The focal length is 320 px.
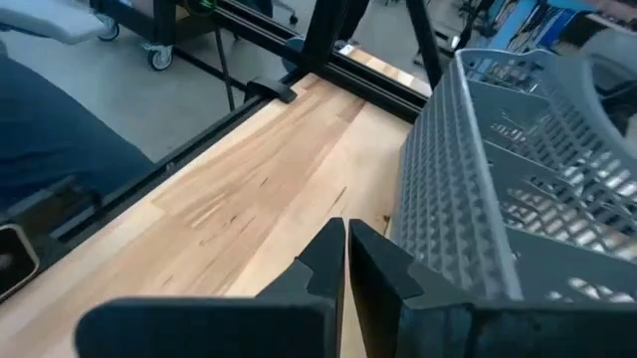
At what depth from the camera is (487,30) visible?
1871 mm

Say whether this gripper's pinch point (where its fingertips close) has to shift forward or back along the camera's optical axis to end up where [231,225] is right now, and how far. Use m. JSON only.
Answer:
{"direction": "forward", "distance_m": 0.143}

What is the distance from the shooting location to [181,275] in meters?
0.212

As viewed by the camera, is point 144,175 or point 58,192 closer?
point 58,192

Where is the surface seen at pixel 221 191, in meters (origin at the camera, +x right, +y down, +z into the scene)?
(-0.080, 0.011, 0.272)

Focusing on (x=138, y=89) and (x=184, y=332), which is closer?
(x=184, y=332)

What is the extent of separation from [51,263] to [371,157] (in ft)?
0.979

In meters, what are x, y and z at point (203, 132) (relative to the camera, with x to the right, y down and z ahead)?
(-0.111, -0.045, 0.316)

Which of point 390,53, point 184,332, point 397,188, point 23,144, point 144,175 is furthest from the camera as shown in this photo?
point 390,53

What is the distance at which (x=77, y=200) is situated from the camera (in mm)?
203

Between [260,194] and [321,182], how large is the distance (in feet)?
0.215

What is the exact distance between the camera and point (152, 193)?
9.83 inches

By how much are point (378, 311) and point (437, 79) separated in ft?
1.330

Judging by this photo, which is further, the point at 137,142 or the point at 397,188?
the point at 137,142

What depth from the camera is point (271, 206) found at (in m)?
0.278

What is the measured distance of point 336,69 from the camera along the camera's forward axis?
48.1 centimetres

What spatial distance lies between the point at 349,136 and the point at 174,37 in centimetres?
150.5

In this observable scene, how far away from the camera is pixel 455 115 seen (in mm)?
245

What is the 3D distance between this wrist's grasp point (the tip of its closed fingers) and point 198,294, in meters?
0.142

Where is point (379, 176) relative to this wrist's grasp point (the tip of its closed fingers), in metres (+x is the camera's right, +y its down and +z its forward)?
(0.058, -0.021, 0.245)

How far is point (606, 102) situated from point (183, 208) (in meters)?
0.455

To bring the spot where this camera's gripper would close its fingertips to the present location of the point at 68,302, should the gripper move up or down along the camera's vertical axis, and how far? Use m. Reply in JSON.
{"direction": "down", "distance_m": 0.052}

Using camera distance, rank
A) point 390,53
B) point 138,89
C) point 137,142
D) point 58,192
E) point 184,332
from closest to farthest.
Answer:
point 184,332, point 58,192, point 137,142, point 138,89, point 390,53

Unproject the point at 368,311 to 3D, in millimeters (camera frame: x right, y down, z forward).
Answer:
(13, 32, 78)

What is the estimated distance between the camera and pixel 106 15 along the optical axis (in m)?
1.560

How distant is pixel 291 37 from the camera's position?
49.9 centimetres

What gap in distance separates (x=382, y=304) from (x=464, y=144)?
0.166 meters
